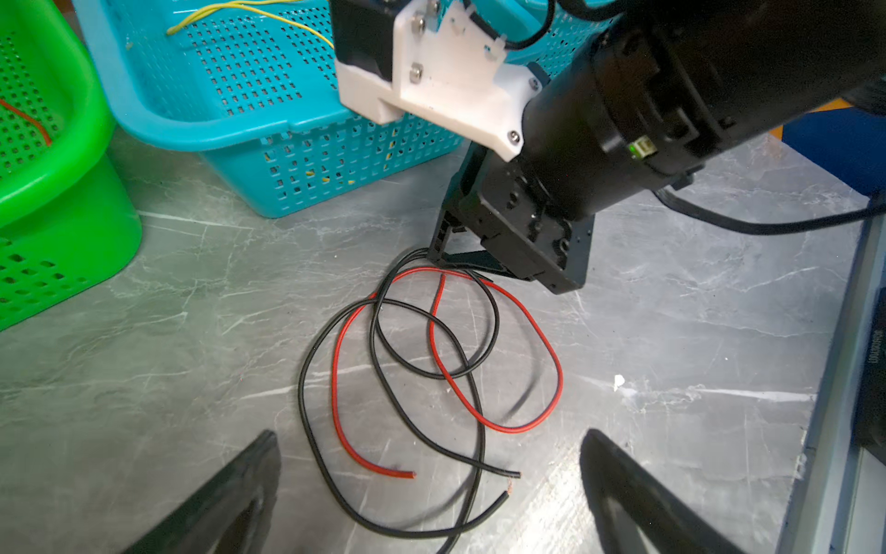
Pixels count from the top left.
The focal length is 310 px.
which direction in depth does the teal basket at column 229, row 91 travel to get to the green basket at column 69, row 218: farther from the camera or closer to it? closer
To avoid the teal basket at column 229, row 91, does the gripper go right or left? right
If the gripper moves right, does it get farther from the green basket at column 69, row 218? Yep.
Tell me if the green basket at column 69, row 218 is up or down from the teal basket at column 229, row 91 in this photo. down
